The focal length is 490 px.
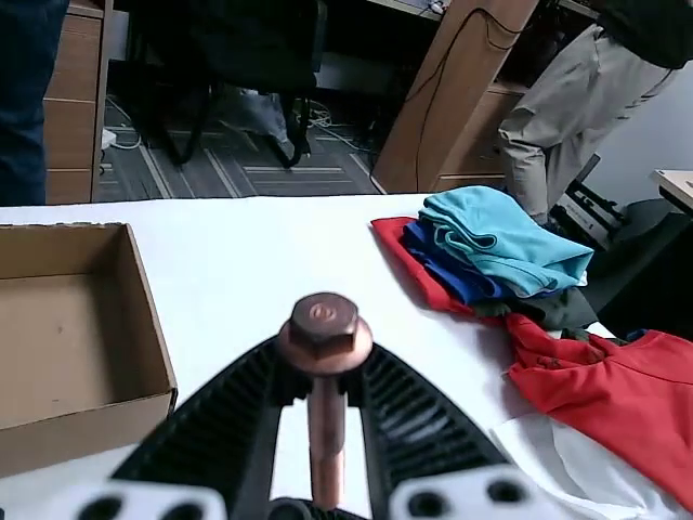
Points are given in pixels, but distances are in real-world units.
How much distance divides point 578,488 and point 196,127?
1591 mm

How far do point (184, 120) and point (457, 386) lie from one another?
1.844 metres

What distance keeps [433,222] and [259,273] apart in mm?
220

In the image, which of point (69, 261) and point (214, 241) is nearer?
point (69, 261)

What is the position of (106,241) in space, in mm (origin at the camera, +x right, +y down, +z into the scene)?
(-181, -14, 371)

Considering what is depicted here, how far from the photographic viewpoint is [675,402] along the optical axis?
0.412 m

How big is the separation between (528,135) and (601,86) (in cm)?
25.2

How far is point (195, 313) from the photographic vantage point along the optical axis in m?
0.400

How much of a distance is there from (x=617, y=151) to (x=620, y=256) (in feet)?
2.345

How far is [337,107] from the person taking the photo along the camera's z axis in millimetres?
2680

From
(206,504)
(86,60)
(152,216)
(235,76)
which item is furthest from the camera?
(235,76)

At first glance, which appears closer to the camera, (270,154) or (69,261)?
(69,261)

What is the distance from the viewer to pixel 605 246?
2.210 metres

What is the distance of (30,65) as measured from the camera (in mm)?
809

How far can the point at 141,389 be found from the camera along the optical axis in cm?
32.8

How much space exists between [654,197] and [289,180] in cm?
161.2

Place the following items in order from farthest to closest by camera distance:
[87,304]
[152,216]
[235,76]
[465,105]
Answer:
[465,105]
[235,76]
[152,216]
[87,304]

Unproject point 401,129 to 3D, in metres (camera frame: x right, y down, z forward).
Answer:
(0.244, -0.576, 2.164)

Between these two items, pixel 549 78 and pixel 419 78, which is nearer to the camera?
pixel 549 78

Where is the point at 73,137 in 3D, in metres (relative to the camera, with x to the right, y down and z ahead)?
(-0.622, -0.280, 1.120)

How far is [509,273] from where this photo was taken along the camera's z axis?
48.9cm

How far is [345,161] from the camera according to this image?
89.90 inches

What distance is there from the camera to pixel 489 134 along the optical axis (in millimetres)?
2001
